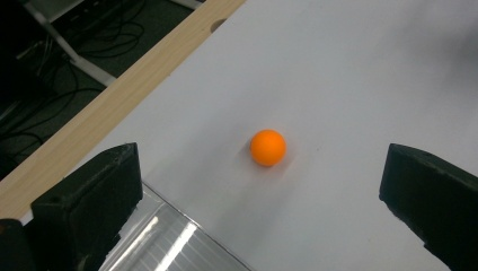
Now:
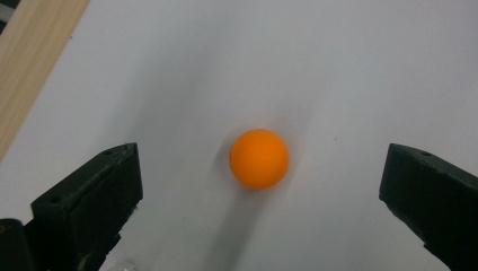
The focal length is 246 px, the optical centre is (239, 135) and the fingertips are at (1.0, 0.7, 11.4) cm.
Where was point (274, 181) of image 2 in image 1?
[273, 160]
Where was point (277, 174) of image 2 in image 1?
[276, 157]
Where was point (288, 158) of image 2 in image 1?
[284, 150]
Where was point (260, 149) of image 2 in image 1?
[266, 140]
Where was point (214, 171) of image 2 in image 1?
[237, 158]
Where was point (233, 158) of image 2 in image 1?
[250, 148]
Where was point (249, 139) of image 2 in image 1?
[261, 134]
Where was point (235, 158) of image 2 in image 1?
[251, 147]
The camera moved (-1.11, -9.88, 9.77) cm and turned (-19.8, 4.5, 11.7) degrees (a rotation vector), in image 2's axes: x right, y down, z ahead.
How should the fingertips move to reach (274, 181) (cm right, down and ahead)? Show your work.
Same point in image 1: (273, 160)
Lens distortion: small
With the camera's turn undone = (273, 160) rotated by (19.8, -4.5, -11.7) degrees = (250, 69)
Shift in y = 69 - 181 = -112 px
Pixels from centre = 69 - 135 = -66 px
Depth = (focal length * move down - pixels from centre * move ahead) / shift = (246 * (-9.88) - (-66) * 9.77) / (-112) = (-2430.48 - (-644.82)) / (-112) = -1785.66 / (-112) = 15.9 cm
Right of the camera = (x - centre x) * depth / focal length = (274 - 239) * 15.9 / 246 = 2.3 cm
Down from the camera = (y - centre y) * depth / focal length = (181 - 135) * 15.9 / 246 = 3.0 cm
Offset = (right, down, depth) - fingertips = (2.3, 3.0, 15.9) - (1.0, 0.7, 11.4) = (1.3, 2.3, 4.5) cm
Is that point where the fingertips would close? no
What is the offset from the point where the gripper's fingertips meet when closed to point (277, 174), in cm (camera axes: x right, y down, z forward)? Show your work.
Same point in image 1: (276, 157)
Lens distortion: small
With the camera's turn undone = (276, 157) rotated by (19.8, -4.5, -11.7) degrees = (252, 65)
Shift in y = 65 - 174 = -109 px
Pixels from centre = 65 - 135 = -70 px
Depth = (focal length * move down - pixels from centre * move ahead) / shift = (246 * (-9.88) - (-70) * 9.77) / (-109) = (-2430.48 - (-683.9)) / (-109) = -1746.58 / (-109) = 16.0 cm
Right of the camera = (x - centre x) * depth / focal length = (277 - 239) * 16.0 / 246 = 2.5 cm
Down from the camera = (y - centre y) * depth / focal length = (174 - 135) * 16.0 / 246 = 2.5 cm
Offset = (right, down, depth) - fingertips = (2.5, 2.5, 16.0) - (1.0, 0.7, 11.4) = (1.5, 1.8, 4.6) cm
Is that point where the fingertips would close? no
